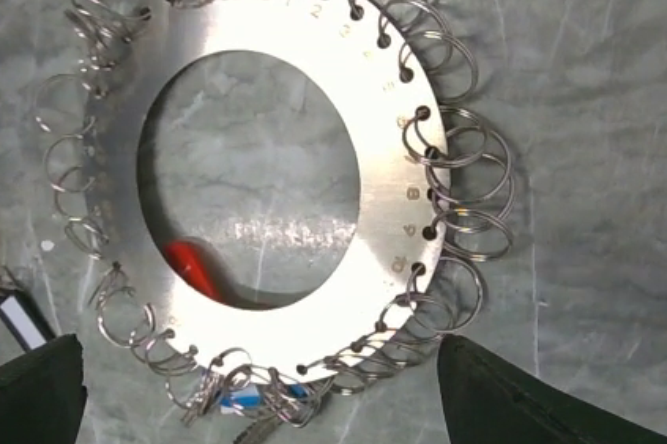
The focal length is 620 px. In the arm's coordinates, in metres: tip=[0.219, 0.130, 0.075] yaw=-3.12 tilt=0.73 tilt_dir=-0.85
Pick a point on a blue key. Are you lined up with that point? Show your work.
Blue key: pixel (265, 399)
Spot straight below the gripper: (360, 276)
Offset right in the picture ≈ -0.037 m
Offset up in the picture ≈ -0.056 m
Picture right, in the arm's axes = (cos(yaw), sin(yaw)) = (cos(-3.12), sin(-3.12)) = (-1.000, -0.022)
Picture up, in the arm's axes = (-sin(yaw), cos(yaw)) = (0.022, -1.000)
Move = offset right · picture right + offset up · picture up = -0.037 · (-1.000, -0.022) + (-0.056) · (0.022, -1.000) = (0.036, 0.057) m
Target = tip + move = (0.219, 0.130) + (0.036, 0.057) = (0.255, 0.187) m
Length of the move = √(0.036² + 0.057²) = 0.067 m
Lined up (within 0.02 m)? 0.067 ≥ 0.02, so no
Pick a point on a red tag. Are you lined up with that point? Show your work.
Red tag: pixel (193, 265)
Spot straight below the gripper: (360, 276)
Offset right in the picture ≈ -0.065 m
Offset up in the picture ≈ -0.007 m
Picture right, in the arm's axes = (cos(yaw), sin(yaw)) = (cos(-3.12), sin(-3.12)) = (-1.000, -0.022)
Picture up, in the arm's axes = (-sin(yaw), cos(yaw)) = (0.022, -1.000)
Move = offset right · picture right + offset up · picture up = -0.065 · (-1.000, -0.022) + (-0.007) · (0.022, -1.000) = (0.065, 0.008) m
Target = tip + move = (0.219, 0.130) + (0.065, 0.008) = (0.284, 0.138) m
Length of the move = √(0.065² + 0.008²) = 0.065 m
Lined up (within 0.02 m)? 0.065 ≥ 0.02, so no
